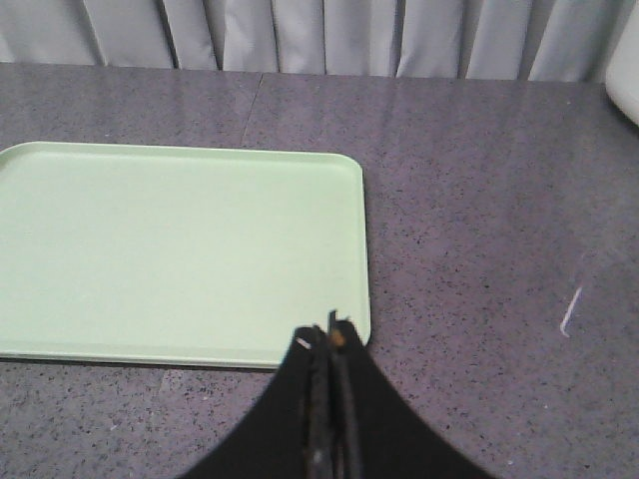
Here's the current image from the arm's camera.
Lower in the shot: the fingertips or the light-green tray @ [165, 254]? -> The fingertips are lower in the shot.
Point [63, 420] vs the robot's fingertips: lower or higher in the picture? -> Point [63, 420] is lower in the picture.
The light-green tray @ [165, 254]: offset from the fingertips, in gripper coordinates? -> The gripper should go 13.2 cm to the left, 9.5 cm down and 28.0 cm forward.
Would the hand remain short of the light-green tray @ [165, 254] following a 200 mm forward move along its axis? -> yes
